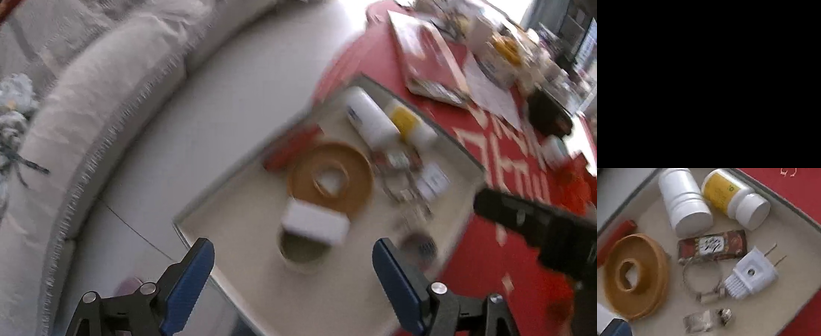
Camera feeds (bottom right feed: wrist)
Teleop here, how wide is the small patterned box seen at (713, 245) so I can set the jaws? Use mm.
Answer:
approx. 25 millimeters
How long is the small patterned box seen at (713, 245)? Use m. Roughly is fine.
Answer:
approx. 0.07 meters
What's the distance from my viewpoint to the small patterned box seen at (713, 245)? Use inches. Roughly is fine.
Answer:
approx. 9 inches
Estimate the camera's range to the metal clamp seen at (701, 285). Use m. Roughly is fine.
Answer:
approx. 0.23 meters
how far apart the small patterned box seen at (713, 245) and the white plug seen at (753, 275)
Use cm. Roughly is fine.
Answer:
approx. 5 centimeters
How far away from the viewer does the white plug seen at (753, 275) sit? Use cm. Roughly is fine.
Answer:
approx. 20 centimeters
